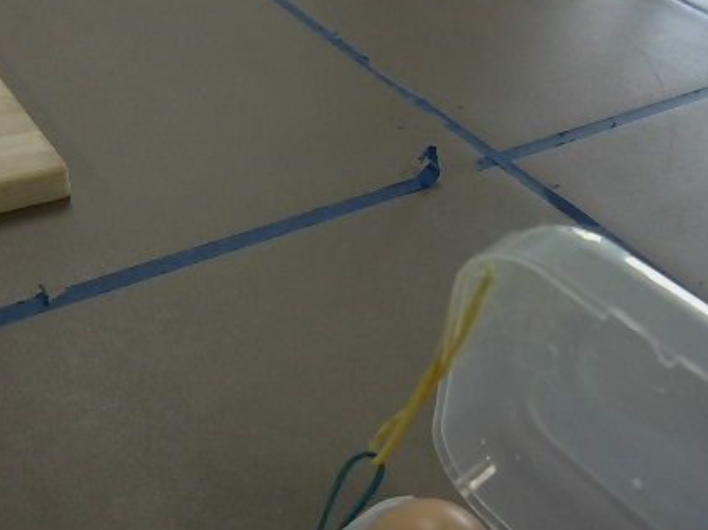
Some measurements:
Compare the depth of point (671, 505) and point (683, 356). Which is farther? Answer: Point (671, 505)
distance from camera to point (591, 467)? [metres] Answer: 0.21 metres
Give the range difference of point (334, 244) relative to point (462, 431). [metres] Answer: 0.15 metres
Of point (638, 44) and point (589, 180), which is a longer way from the camera? Answer: Point (638, 44)
